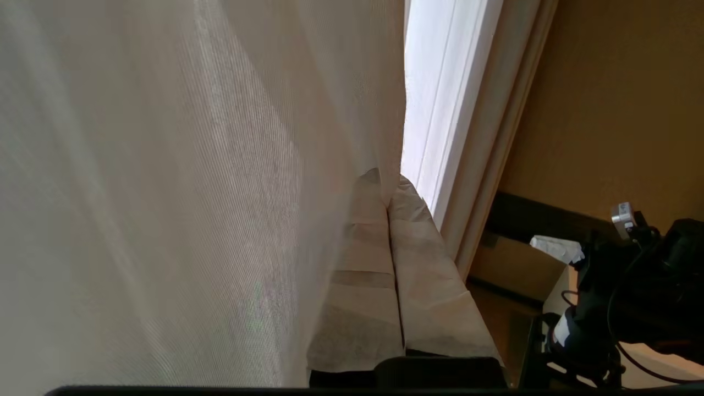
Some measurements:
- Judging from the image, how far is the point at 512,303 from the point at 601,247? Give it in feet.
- about 5.0 feet
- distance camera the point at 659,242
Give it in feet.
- about 1.6 feet
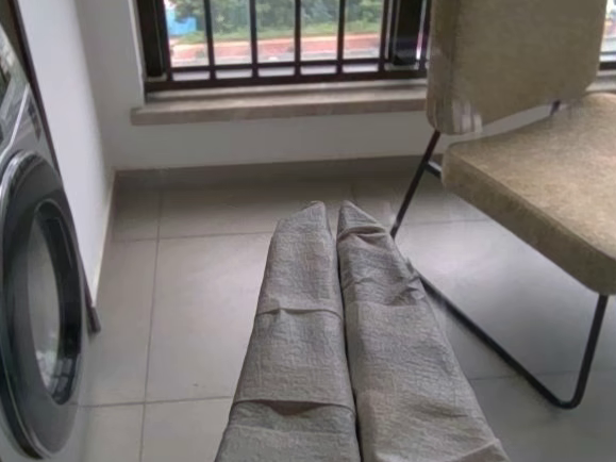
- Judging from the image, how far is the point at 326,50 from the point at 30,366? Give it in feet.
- about 4.7 feet
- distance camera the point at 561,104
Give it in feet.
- about 6.0 feet
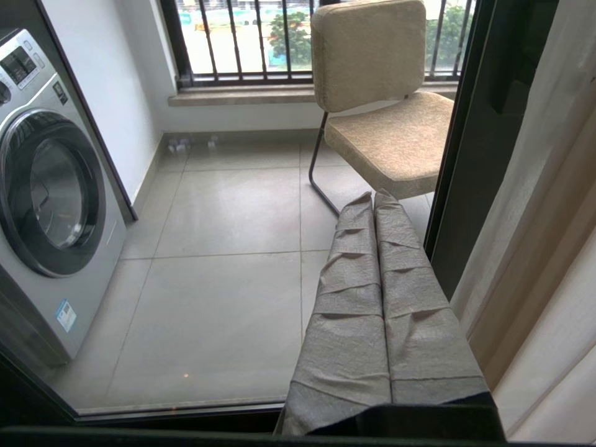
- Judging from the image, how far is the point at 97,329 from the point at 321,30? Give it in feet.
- about 4.3 feet
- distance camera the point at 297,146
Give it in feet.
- about 7.1 feet
